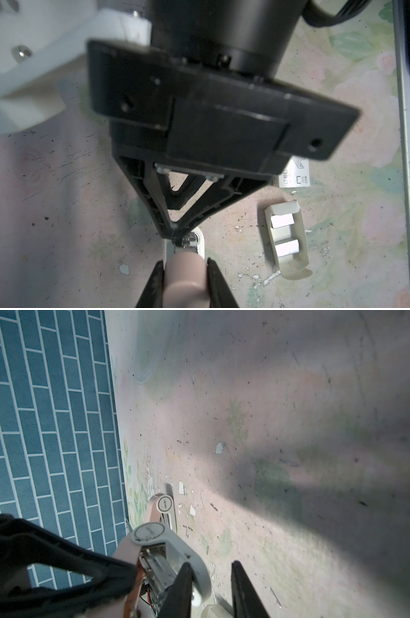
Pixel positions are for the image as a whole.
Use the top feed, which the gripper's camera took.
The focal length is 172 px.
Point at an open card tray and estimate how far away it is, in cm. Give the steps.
Location: (301, 240)
Opposite edges: (281, 202), (294, 279)
Size in the image = sqrt((294 - 281)**2 + (279 - 202)**2) = 78 px
Real size ~ 7.5 cm
Depth = focal length * real size / size in the image = 172 * 7.5 / 78 = 16.5 cm
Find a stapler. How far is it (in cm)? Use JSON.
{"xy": [185, 274], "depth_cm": 7.4}
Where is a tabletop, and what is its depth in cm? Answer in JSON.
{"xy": [51, 213], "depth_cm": 18.1}
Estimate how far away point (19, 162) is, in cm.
18.2
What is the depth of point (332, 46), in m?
0.190
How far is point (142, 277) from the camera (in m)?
0.180
